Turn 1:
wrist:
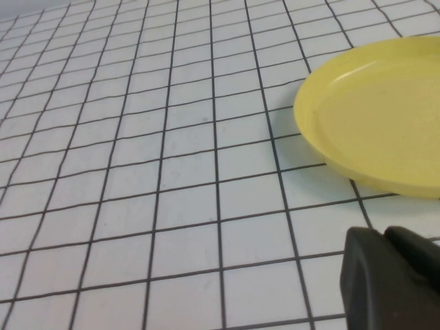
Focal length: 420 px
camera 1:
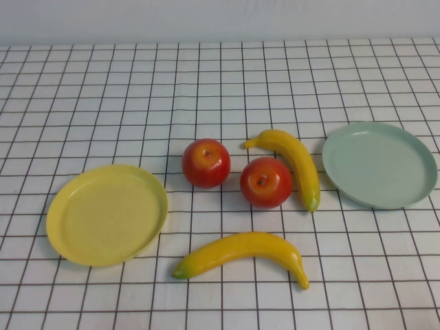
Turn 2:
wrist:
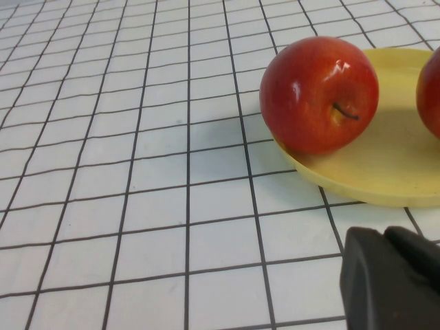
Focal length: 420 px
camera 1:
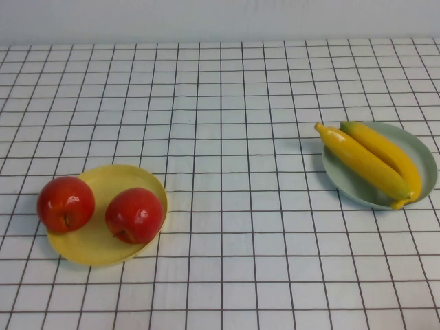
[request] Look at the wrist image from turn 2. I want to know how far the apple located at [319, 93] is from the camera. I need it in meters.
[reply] about 0.267m
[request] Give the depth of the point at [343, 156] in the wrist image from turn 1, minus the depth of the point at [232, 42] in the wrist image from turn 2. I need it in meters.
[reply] -0.178m
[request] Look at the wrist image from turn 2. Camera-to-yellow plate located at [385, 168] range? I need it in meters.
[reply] about 0.300m
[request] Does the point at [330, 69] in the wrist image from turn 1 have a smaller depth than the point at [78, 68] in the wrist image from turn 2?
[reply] yes
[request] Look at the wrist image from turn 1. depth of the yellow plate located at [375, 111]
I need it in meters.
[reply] about 0.342m
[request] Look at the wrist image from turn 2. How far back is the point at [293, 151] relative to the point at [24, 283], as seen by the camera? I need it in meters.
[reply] about 0.048m
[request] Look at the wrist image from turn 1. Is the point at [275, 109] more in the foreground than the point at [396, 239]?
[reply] no
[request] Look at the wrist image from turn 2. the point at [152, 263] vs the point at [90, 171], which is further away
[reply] the point at [90, 171]
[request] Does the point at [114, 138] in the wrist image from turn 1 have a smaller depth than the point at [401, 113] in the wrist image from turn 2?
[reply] no
